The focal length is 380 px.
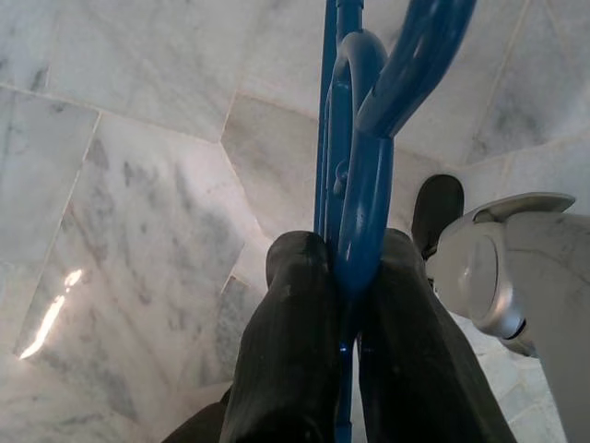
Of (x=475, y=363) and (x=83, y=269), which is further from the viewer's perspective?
(x=83, y=269)

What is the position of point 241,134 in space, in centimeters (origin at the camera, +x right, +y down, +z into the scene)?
(-9.9, -15.0, 62.5)

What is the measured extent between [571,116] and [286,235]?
648mm

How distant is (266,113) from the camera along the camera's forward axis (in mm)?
624

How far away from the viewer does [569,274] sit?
18.3 cm

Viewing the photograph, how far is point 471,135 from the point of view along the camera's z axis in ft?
1.912

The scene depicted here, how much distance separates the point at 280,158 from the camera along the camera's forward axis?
62.4cm

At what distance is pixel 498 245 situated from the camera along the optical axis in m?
0.258

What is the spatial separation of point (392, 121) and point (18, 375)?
97.1 centimetres

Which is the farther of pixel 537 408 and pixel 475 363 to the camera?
pixel 537 408

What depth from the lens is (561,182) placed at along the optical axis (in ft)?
1.913

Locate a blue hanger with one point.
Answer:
[354,139]

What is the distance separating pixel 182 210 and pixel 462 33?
64.1 cm

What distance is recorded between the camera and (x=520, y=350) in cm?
25.4

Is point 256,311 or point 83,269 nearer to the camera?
point 256,311

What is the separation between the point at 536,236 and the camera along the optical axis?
0.217 metres

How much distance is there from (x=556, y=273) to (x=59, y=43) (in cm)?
77.0

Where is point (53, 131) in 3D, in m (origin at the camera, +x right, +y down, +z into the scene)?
(-0.442, -0.165, 0.658)
